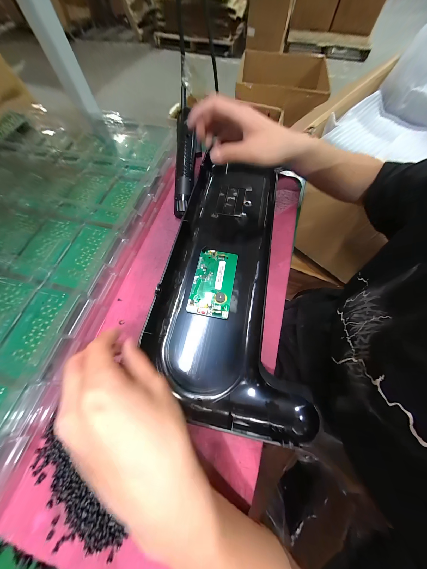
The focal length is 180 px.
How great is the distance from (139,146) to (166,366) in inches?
16.59

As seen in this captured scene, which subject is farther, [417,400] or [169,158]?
[169,158]

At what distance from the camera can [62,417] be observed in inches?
4.49

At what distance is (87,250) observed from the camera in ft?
0.917

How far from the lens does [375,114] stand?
1.757ft

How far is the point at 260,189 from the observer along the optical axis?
38.3 centimetres

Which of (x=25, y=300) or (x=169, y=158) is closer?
(x=25, y=300)

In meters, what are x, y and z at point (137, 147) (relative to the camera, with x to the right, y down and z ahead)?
(-0.155, -0.280, 0.371)

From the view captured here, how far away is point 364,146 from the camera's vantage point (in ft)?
1.454

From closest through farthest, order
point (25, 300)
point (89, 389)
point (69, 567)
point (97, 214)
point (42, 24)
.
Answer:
point (89, 389)
point (69, 567)
point (25, 300)
point (97, 214)
point (42, 24)

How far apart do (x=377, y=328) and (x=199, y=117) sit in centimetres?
38.6

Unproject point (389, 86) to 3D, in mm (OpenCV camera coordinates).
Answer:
(520, -585, 536)

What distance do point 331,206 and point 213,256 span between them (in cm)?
36.4

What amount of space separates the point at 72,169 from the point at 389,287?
585 mm

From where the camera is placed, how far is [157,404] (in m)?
0.133

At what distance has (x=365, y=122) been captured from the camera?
0.507m

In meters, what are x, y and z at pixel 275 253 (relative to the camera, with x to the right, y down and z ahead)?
(0.104, -0.052, 0.305)

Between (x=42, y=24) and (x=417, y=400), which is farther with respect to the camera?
(x=42, y=24)

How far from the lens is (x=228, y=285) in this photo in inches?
10.76

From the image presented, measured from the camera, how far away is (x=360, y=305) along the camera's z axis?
0.296 metres

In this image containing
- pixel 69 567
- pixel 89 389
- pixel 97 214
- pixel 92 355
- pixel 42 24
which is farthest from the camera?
pixel 42 24

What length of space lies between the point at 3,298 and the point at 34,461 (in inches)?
7.99

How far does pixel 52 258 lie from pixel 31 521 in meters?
0.295
